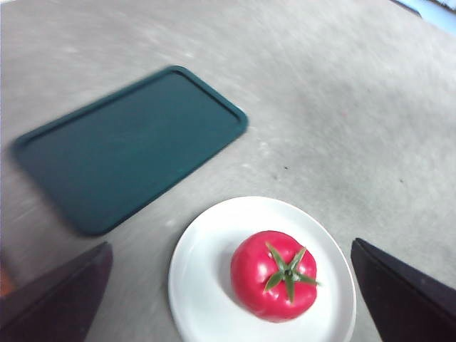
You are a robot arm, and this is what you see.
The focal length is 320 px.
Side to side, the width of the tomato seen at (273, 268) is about 77 mm.
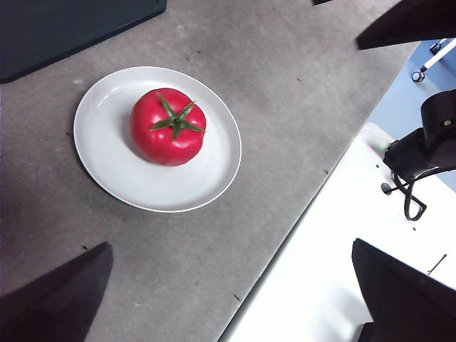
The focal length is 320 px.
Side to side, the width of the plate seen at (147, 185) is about 185 mm.
